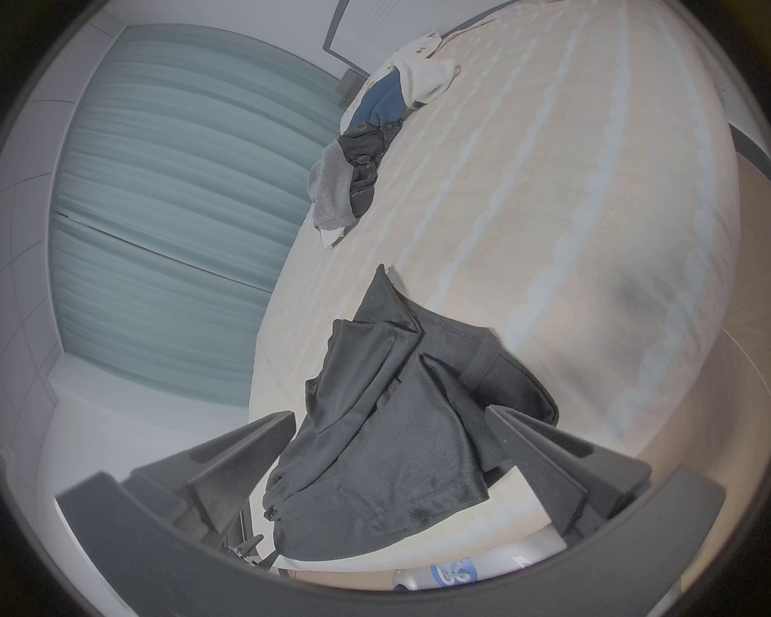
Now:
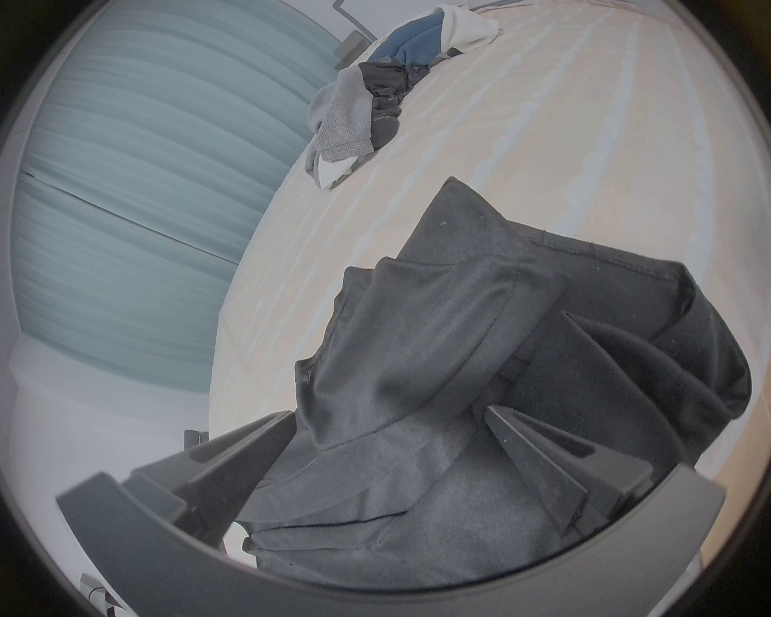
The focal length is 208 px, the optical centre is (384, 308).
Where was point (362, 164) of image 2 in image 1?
[350, 230]
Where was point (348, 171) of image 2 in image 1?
[342, 234]
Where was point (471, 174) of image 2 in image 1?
[399, 256]
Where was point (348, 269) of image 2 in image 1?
[335, 320]
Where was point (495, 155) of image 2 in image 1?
[411, 241]
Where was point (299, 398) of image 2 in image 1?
[307, 403]
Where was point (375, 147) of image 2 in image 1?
[356, 216]
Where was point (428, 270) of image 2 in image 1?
[367, 326]
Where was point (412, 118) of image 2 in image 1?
[381, 189]
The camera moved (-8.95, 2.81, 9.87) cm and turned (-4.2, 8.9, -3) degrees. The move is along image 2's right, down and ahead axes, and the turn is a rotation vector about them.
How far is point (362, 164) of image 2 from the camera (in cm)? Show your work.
Match in image 1: (350, 230)
Lens distortion: too large to triangulate
Depth by eye ≈ 28.4 cm
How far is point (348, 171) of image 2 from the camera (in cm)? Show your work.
Match in image 1: (342, 234)
Lens distortion: too large to triangulate
Depth by eye ≈ 28.6 cm
